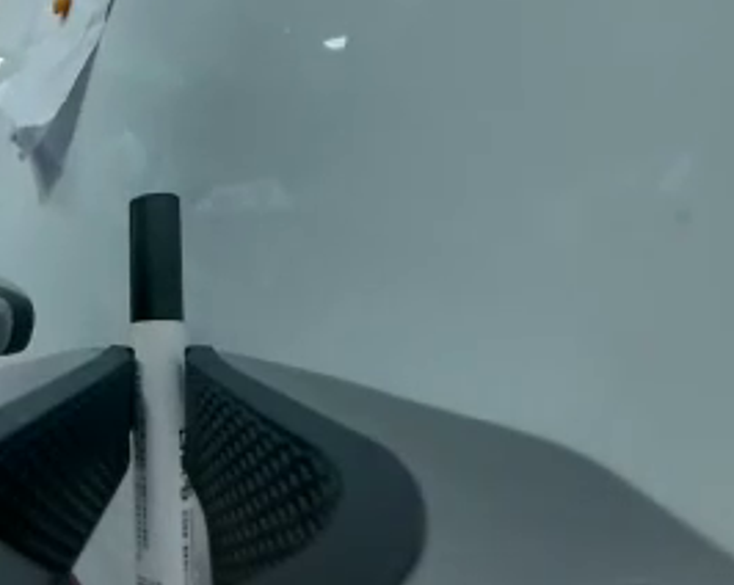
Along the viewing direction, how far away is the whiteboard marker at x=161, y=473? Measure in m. about 0.111 m
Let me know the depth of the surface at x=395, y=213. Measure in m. about 0.125 m
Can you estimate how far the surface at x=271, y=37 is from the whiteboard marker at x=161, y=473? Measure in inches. about 6.0 in
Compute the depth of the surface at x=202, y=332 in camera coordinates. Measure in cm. about 16.9 cm
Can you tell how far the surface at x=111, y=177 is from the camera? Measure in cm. about 19.7 cm
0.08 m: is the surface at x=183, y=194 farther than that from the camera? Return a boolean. true
